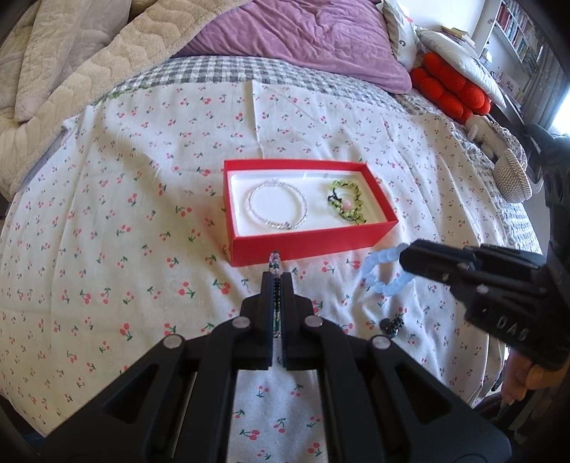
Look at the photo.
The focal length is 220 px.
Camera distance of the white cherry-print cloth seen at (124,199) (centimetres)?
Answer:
about 21.8 cm
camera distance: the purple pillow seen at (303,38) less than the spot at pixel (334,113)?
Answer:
no
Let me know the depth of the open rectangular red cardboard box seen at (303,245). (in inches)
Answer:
about 8.0 in
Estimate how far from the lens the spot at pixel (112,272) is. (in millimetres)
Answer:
about 177 mm
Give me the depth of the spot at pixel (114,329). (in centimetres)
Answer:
about 14.9 cm
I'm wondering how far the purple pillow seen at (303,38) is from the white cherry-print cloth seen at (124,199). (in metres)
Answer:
about 0.606 m
